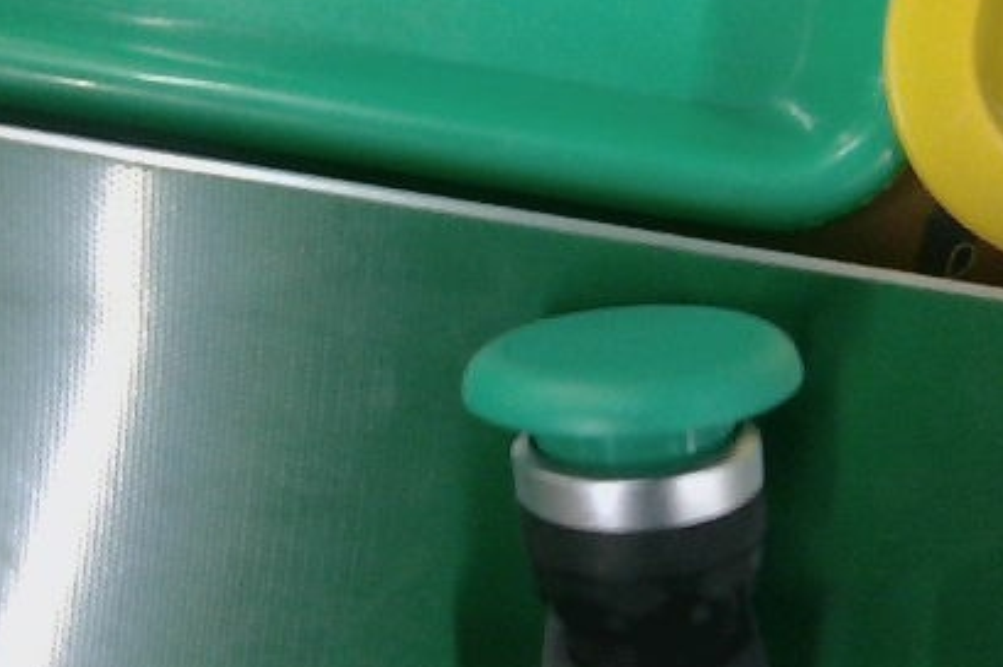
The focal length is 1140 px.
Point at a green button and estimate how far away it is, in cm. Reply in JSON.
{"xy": [621, 391], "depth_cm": 13.4}
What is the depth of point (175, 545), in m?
0.16
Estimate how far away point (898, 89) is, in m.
0.18
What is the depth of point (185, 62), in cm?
19.5
